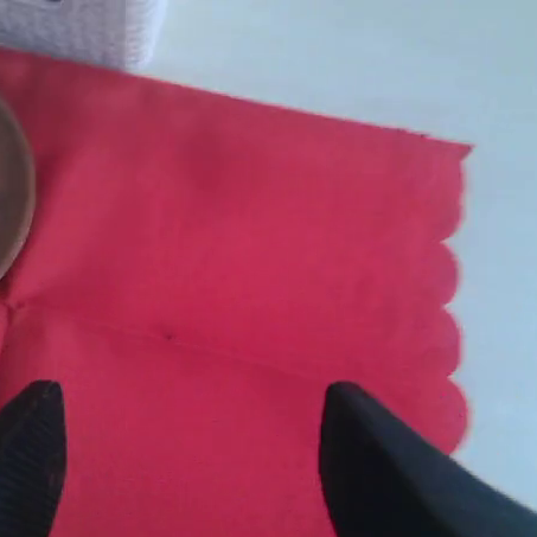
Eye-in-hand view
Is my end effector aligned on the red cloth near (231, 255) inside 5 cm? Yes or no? Yes.
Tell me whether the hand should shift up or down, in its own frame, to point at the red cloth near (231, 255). Move the gripper down.
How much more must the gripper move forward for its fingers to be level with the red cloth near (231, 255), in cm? 17.2 cm from the fingertips.
